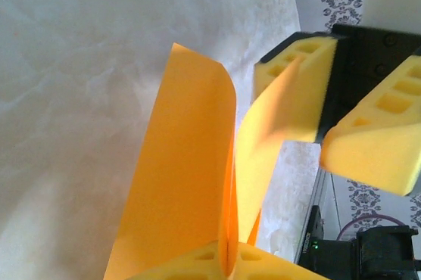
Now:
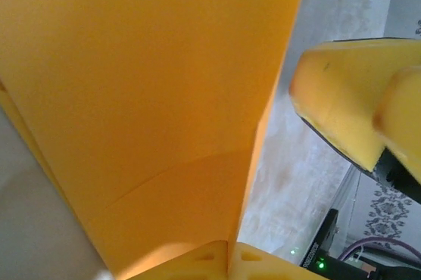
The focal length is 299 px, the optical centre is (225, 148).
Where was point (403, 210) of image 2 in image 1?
[375, 196]
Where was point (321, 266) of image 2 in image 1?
[316, 247]
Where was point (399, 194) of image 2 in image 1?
[366, 184]
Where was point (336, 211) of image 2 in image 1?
[317, 207]
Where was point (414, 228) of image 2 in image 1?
[389, 207]
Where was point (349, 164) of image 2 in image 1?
[316, 169]
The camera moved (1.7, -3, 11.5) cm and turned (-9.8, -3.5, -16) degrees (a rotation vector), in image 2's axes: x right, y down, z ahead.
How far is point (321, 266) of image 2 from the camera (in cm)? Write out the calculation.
In image 1: (316, 247)
Lens distortion: small
Corrected for the turn = (316, 247) rotated by (9.8, 3.5, 16) degrees = (308, 217)
Disparity in y = 217 - 266 = -49 px
Pixels from centre = 217 - 148 = 69 px
Depth = (focal length * move down - pixels from centre * move ahead) / disparity = (299 * (-3) - 69 * 11.5) / (-49) = (-897 - 793.5) / (-49) = -1690.5 / (-49) = 34.5 cm
